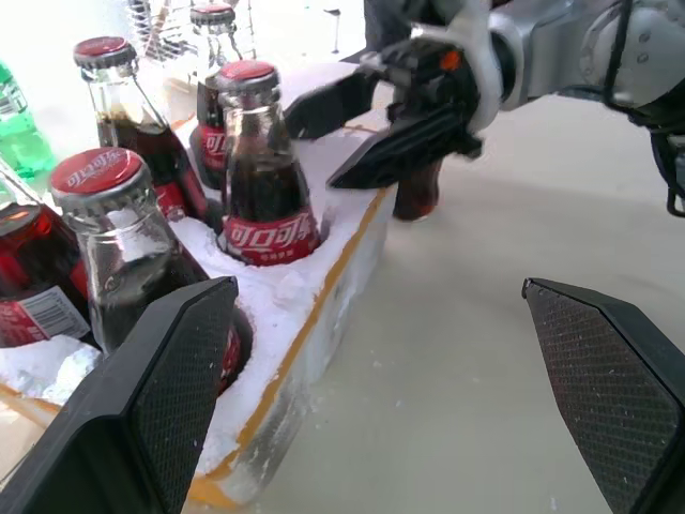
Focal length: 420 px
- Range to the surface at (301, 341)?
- 20.4 cm.
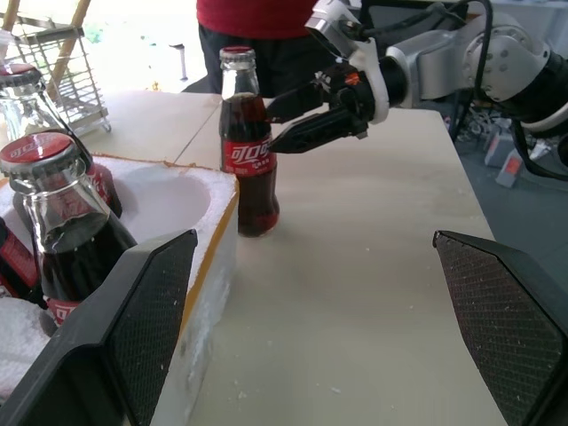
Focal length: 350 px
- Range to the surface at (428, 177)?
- 46.2 cm.
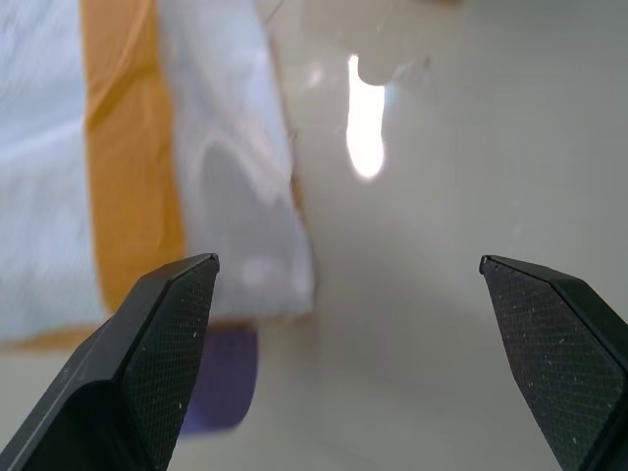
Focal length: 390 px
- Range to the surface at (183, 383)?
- 7.6 cm.
